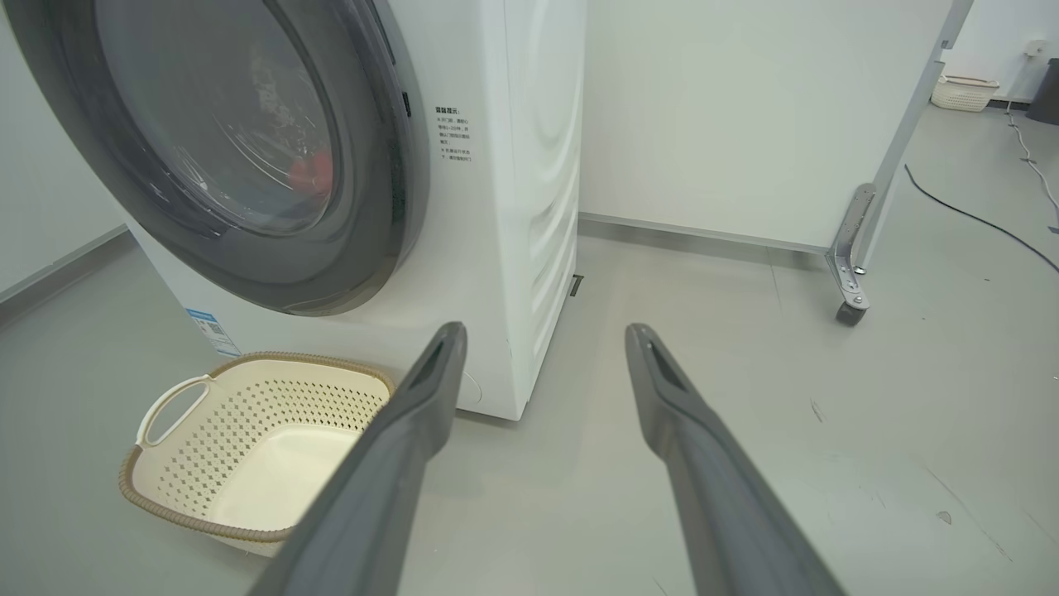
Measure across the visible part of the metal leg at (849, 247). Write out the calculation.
True size ≈ 24.9 cm
Opposite edges: (845, 322), (852, 198)
Size in the image = √((852 − 845)² + (322 − 198)²) = 124 px
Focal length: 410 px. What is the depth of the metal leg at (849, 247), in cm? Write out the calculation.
Distance from the camera = focal length × true size ÷ size in the image = 410 × 24.9 ÷ 124 = 82.3 cm
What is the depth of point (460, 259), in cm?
42.5
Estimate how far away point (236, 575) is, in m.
0.46
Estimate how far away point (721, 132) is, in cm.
78.4
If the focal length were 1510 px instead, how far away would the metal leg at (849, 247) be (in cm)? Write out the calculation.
Distance from the camera = focal length × true size ÷ size in the image = 1510 × 24.9 ÷ 124 = 303.2 cm
